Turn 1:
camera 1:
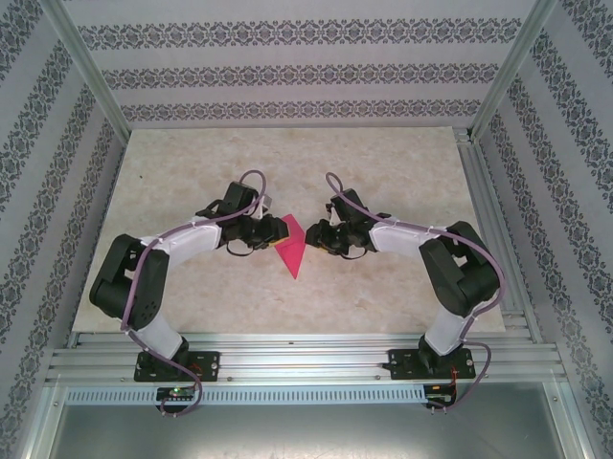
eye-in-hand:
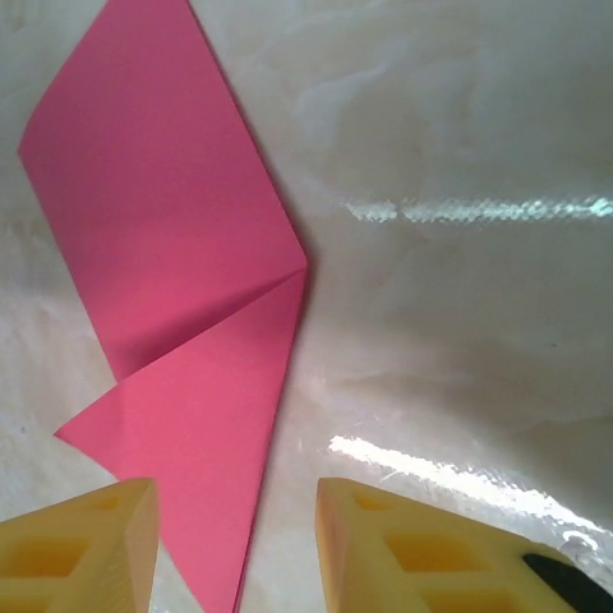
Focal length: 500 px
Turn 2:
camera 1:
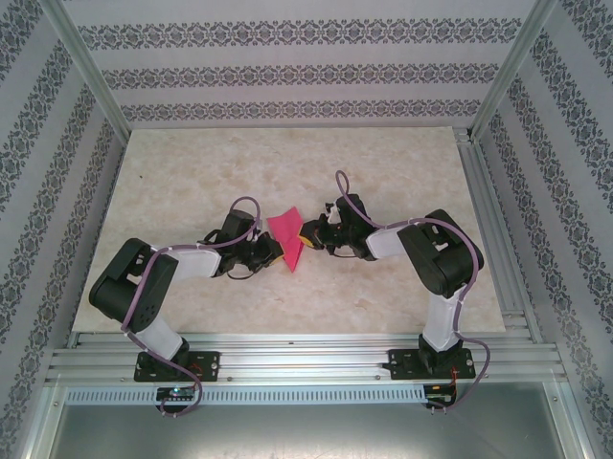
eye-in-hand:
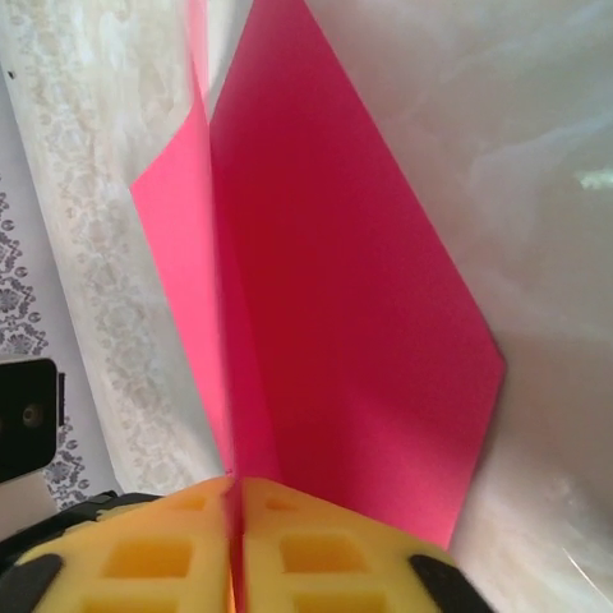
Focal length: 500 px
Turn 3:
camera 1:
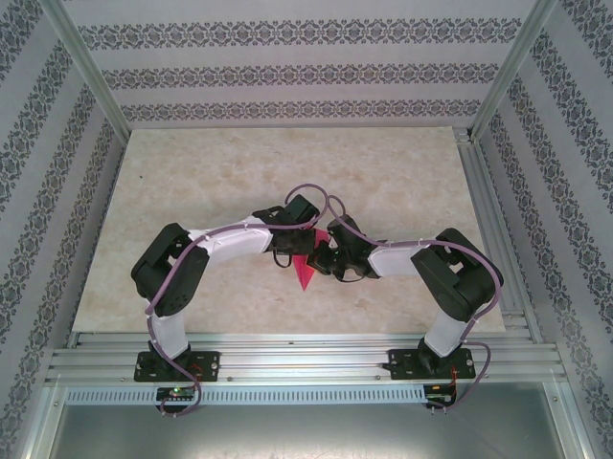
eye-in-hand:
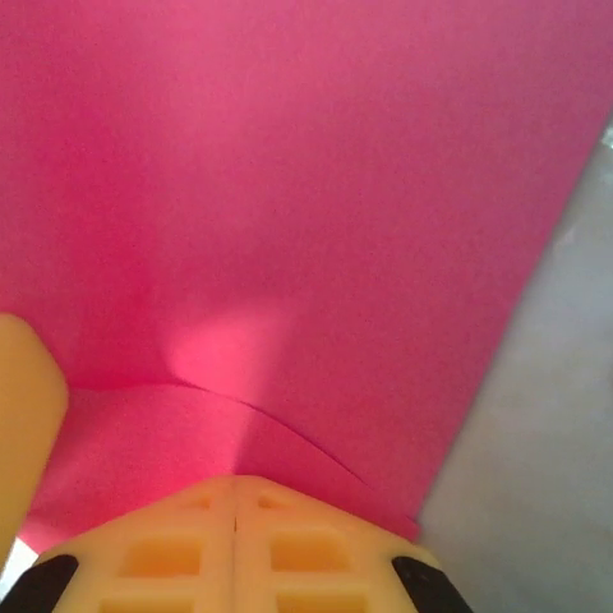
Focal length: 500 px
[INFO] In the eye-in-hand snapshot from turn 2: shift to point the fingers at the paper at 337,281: Right: 23 mm; up: 29 mm.
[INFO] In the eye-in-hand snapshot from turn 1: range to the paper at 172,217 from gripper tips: 85 mm.
